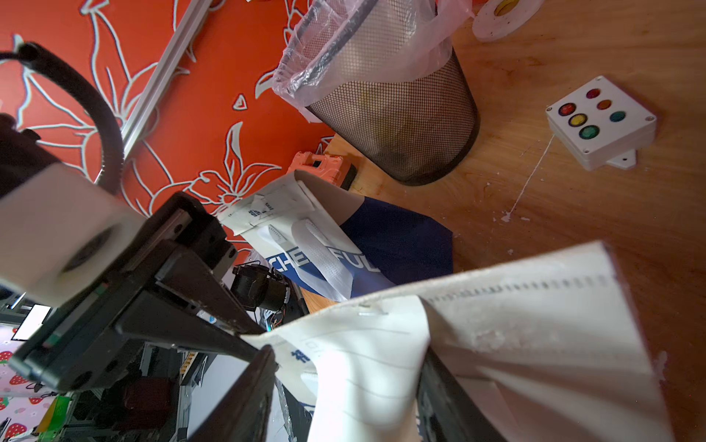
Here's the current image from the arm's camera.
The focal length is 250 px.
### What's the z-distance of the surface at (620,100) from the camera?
26 cm

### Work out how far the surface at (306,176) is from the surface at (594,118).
32 cm

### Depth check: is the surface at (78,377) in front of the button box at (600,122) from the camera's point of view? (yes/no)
yes

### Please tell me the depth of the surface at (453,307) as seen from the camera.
8 cm

